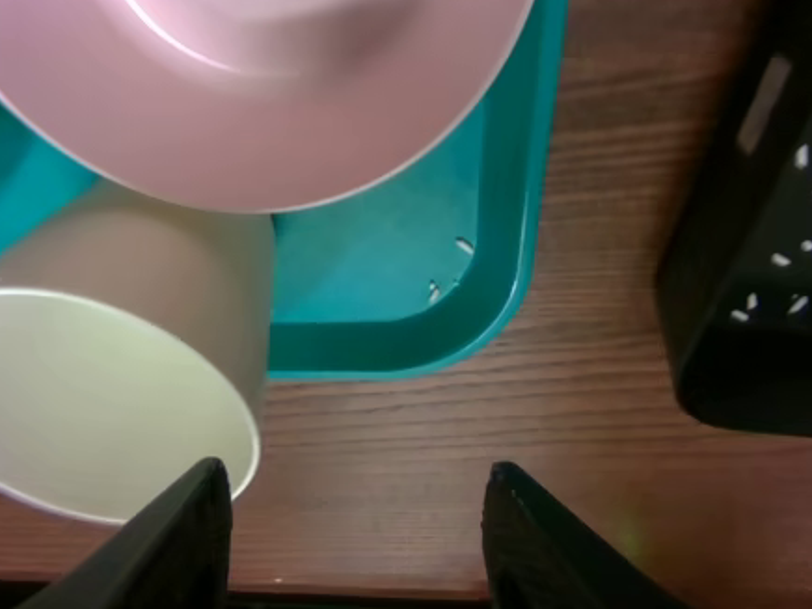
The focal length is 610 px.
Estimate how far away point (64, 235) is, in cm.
13.1
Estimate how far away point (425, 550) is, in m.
0.312
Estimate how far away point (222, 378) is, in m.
0.123
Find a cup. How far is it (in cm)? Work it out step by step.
Location: (81, 367)
Edges: (69, 514), (95, 189)
Span in pixels = sqrt((95 - 69)**2 + (514 - 189)**2) = 326 px
Actual span ~ 8.0 cm
Depth = focal length * actual span / span in pixels = 610 * 8.0 / 326 = 15.0 cm
